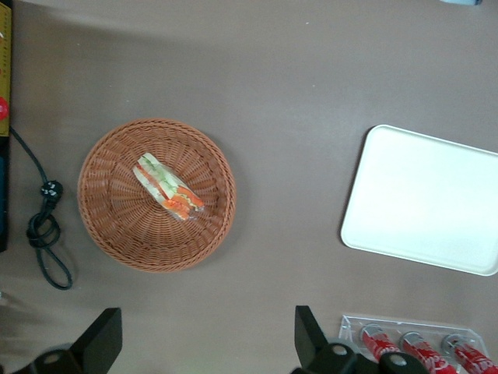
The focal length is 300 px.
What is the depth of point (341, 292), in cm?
64.8
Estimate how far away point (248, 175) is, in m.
0.621
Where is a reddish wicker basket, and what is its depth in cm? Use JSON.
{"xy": [117, 233], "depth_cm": 58.3}
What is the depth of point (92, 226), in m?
0.547
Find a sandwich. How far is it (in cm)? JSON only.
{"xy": [169, 188], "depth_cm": 54.0}
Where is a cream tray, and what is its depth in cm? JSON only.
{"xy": [429, 199], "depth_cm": 63.8}
